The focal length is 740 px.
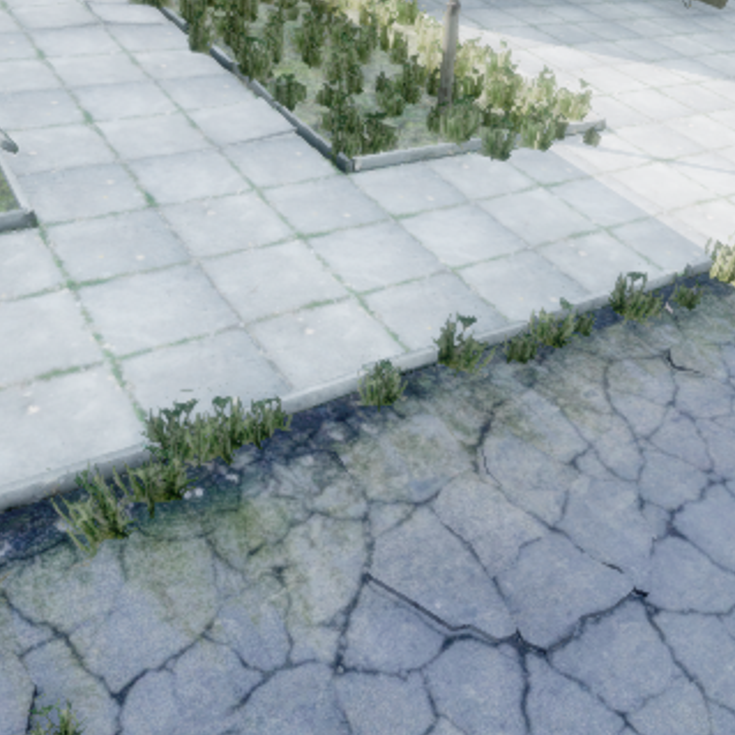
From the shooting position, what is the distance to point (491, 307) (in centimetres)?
636

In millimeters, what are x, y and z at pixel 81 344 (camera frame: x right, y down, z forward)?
(-2045, -158, 5630)

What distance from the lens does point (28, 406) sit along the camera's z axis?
16.8 feet

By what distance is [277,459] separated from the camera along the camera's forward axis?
4.87 meters

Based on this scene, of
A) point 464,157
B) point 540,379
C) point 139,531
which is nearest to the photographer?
point 139,531

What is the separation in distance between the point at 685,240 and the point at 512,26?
23.5 feet

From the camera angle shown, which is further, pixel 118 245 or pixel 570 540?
pixel 118 245

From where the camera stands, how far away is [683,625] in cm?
406

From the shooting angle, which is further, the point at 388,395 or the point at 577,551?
the point at 388,395

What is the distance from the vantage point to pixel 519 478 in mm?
4832

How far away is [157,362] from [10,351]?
1.01 m

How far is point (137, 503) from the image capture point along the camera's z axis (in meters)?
4.55

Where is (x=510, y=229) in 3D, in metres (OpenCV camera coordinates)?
(1.48, -1.40, 7.45)

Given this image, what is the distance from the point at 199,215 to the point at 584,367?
384cm

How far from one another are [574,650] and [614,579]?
535 millimetres

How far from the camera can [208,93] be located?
940cm

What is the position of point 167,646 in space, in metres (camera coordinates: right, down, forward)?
(-1.01, 1.43, 3.86)

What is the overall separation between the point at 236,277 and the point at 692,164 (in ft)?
20.2

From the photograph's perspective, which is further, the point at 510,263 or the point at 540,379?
the point at 510,263

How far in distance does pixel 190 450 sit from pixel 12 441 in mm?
1119

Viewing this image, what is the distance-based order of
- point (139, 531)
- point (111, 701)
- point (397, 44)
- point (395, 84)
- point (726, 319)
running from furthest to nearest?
point (397, 44) > point (395, 84) > point (726, 319) > point (139, 531) > point (111, 701)

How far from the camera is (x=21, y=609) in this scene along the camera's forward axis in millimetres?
3986

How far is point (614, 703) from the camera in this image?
369 cm
